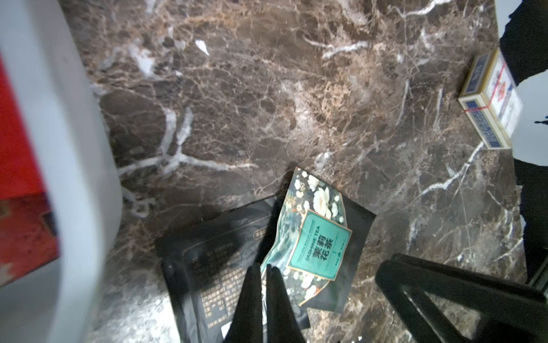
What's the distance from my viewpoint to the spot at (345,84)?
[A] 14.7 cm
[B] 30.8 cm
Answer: A
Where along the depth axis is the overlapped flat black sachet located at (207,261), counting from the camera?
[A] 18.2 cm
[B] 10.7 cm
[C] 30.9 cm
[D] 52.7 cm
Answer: B
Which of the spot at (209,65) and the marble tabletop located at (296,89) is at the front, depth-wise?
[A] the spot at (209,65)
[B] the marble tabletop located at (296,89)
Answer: A
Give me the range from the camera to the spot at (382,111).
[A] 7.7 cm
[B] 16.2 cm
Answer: B
